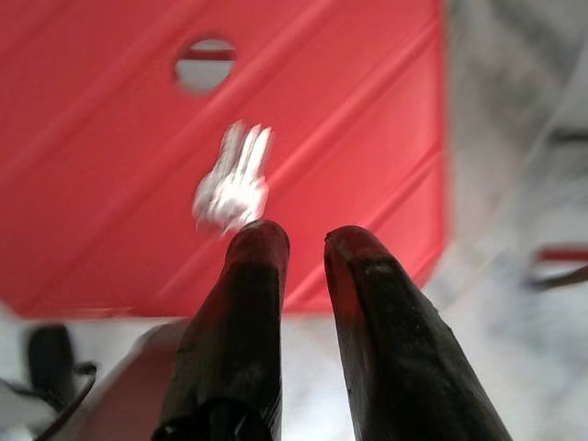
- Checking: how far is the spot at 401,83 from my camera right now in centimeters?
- about 21.4 cm
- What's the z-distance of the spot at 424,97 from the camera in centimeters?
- about 21.4 cm
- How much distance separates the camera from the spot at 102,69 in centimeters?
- about 20.1 cm
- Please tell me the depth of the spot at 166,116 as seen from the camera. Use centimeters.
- about 20.2 cm
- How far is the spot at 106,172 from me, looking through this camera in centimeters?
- about 20.0 cm
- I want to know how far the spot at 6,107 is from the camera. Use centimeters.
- about 19.5 cm
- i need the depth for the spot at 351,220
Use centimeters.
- about 20.7 cm
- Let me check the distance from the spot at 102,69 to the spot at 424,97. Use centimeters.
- about 18.3 cm
